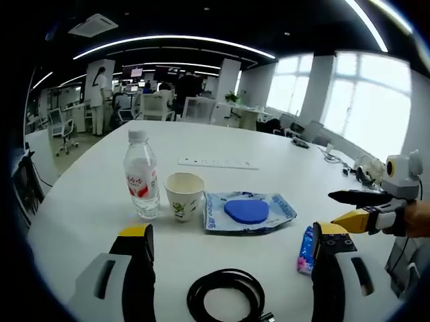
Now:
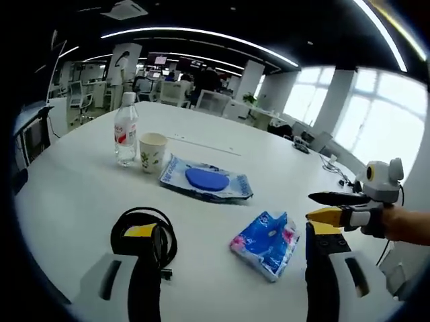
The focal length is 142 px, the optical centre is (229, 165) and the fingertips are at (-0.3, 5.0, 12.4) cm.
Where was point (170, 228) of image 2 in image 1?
[254, 283]
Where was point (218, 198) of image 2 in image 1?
[269, 229]
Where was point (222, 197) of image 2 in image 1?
[272, 227]
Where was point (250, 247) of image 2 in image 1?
[312, 264]
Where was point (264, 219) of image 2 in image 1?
[310, 233]
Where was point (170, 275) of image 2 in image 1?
[271, 317]
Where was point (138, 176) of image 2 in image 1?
[173, 229]
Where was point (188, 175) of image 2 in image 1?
[229, 211]
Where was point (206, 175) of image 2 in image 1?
[245, 205]
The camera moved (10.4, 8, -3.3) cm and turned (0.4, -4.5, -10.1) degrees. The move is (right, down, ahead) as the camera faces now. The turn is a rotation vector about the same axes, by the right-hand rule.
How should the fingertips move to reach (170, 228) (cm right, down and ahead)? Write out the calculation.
In image 1: (254, 283)
Lens distortion: too large to triangulate
Depth ≈ 19.7 cm
Right of the camera ≈ -9.4 cm
Down from the camera ≈ 10.0 cm
Offset = (right, down, depth) - fingertips = (-9.4, 10.0, 19.7) - (-0.3, 5.0, 12.4) = (-9.1, 5.0, 7.3) cm
If I closed now, would that point be between the fingertips? no
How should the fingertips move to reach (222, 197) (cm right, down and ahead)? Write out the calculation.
In image 1: (272, 227)
Lens distortion: too large to triangulate
Depth ≈ 29.7 cm
Right of the camera ≈ -1.6 cm
Down from the camera ≈ 6.8 cm
Offset = (right, down, depth) - fingertips = (-1.6, 6.8, 29.7) - (-0.3, 5.0, 12.4) = (-1.3, 1.8, 17.3) cm
If I closed now, would that point be between the fingertips? no
